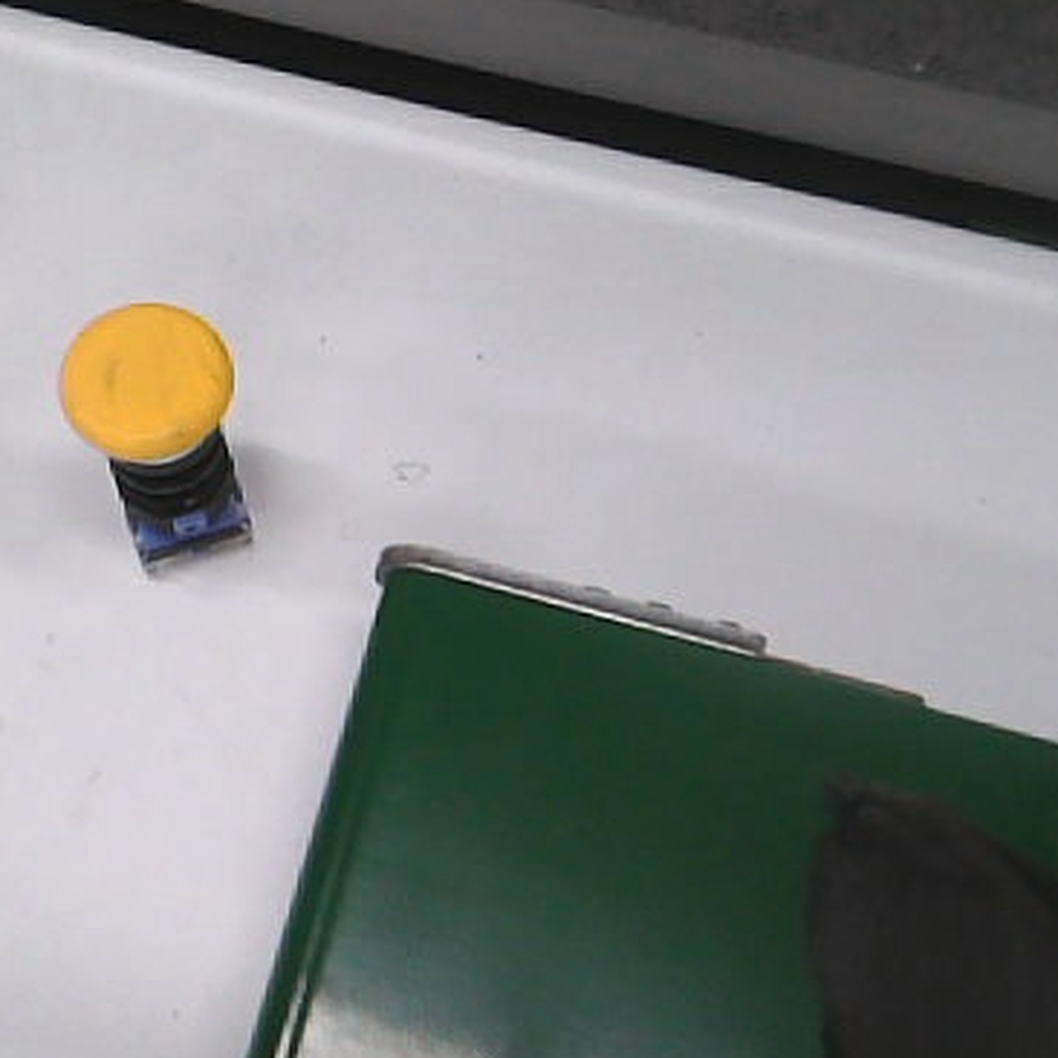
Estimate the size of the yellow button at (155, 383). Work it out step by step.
Physical size: about 3.6 cm
Edges: (62, 383), (232, 383)
Size in pixels = 232 - 62 = 170 px
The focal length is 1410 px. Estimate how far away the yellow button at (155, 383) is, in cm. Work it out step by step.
Depth = focal length * physical size / size in pixels = 1410 * 3.6 / 170 = 29.9 cm
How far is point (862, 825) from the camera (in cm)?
10.8
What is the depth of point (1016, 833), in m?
0.27
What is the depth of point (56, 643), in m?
0.36
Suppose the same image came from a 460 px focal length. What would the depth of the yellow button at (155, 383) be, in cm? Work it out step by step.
Depth = focal length * physical size / size in pixels = 460 * 3.6 / 170 = 9.7 cm
